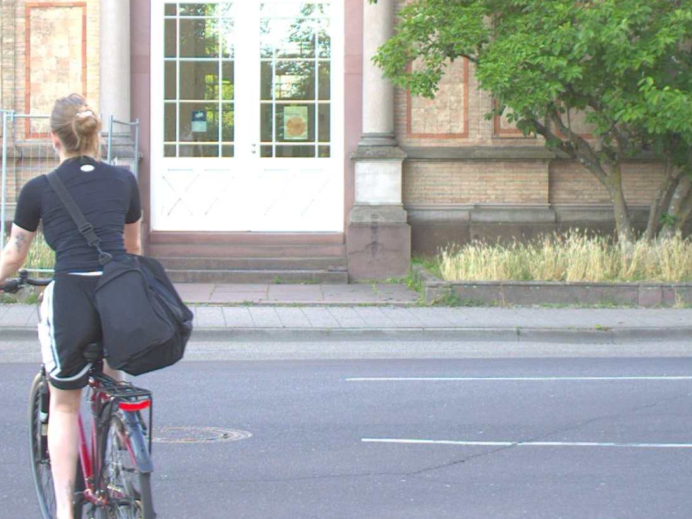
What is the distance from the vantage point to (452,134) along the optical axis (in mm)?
29663

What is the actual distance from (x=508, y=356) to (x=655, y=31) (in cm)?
673

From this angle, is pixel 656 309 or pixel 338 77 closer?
pixel 656 309

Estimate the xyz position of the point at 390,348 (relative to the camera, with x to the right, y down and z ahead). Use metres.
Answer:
(0.43, 0.85, 21.04)

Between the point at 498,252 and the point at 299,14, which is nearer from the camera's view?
the point at 498,252

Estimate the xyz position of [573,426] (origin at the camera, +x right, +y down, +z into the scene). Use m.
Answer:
(1.39, 1.01, 13.38)

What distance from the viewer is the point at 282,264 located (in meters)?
29.0

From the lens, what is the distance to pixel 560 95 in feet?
81.3

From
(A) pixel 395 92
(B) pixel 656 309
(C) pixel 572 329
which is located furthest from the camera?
(A) pixel 395 92

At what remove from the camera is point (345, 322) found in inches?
926

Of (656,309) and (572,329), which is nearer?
(572,329)

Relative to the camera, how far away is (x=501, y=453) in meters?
12.0

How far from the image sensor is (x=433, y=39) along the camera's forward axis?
1006 inches

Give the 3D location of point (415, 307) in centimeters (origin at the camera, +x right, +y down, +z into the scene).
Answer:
(79, 55, 2496)

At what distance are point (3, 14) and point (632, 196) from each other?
29.1ft

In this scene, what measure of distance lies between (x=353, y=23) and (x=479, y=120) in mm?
2181

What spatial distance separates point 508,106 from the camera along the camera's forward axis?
2955cm

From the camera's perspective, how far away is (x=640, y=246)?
85.7 feet

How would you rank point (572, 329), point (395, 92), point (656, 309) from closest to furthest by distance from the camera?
point (572, 329)
point (656, 309)
point (395, 92)

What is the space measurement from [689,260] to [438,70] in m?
5.38

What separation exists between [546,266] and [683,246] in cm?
163

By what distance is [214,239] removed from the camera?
2962 centimetres

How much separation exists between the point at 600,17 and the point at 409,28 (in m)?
5.49
